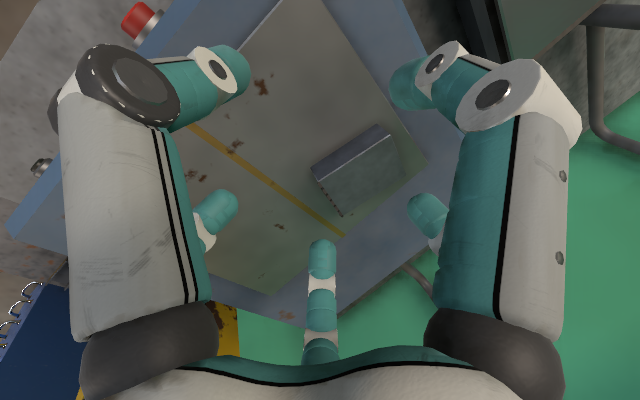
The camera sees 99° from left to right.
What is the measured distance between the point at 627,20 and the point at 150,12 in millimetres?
495

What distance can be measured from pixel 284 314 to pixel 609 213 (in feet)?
1.754

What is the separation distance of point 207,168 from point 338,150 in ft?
0.357

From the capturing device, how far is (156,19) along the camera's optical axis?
18.4 cm

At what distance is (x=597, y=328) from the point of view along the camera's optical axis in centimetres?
38.6

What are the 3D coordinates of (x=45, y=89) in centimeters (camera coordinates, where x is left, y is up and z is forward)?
(24.9, 10.0, 24.8)

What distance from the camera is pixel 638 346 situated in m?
0.355

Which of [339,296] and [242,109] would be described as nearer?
[242,109]

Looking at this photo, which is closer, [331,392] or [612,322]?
[331,392]

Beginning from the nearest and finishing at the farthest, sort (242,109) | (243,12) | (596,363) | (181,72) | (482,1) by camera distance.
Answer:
(181,72), (243,12), (242,109), (482,1), (596,363)

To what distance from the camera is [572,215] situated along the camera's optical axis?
1.536 ft

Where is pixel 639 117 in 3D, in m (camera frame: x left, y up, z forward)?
(-0.558, 0.144, 0.477)

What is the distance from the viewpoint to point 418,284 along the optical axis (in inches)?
22.64

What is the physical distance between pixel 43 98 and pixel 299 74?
0.806ft

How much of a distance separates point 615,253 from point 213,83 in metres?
0.591

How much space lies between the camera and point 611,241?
1.382 feet

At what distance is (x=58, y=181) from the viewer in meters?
0.194

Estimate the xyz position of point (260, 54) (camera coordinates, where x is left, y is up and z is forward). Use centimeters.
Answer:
(3.9, 9.6, 18.1)

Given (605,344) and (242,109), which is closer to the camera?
(242,109)

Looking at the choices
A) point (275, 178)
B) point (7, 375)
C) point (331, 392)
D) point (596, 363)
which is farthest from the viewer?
point (7, 375)

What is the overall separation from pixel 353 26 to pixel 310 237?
0.196 m

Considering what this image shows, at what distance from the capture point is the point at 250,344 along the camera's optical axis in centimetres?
79.5

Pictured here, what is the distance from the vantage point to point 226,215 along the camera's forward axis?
0.146m
